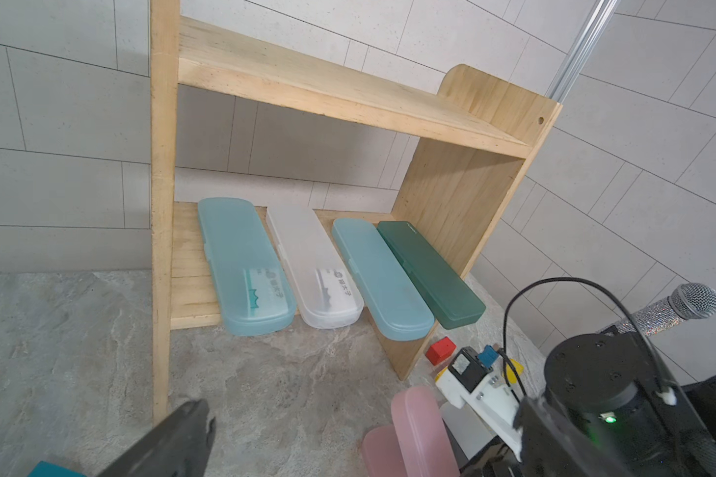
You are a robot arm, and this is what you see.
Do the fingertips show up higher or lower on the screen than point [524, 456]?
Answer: Higher
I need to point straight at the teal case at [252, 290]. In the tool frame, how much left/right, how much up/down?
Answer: Left 115 mm and down 120 mm
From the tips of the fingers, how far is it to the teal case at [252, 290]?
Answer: Around 268 mm
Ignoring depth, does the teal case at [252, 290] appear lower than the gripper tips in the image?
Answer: No
